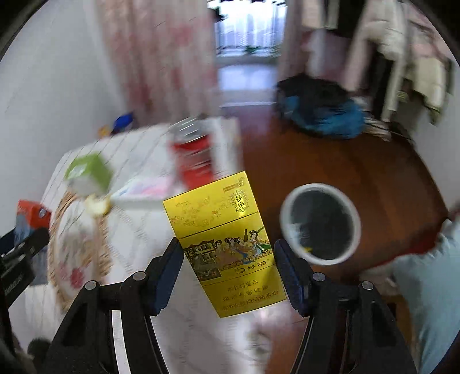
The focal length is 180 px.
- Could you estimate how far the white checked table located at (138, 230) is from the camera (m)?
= 0.272
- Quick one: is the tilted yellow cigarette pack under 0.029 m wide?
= No
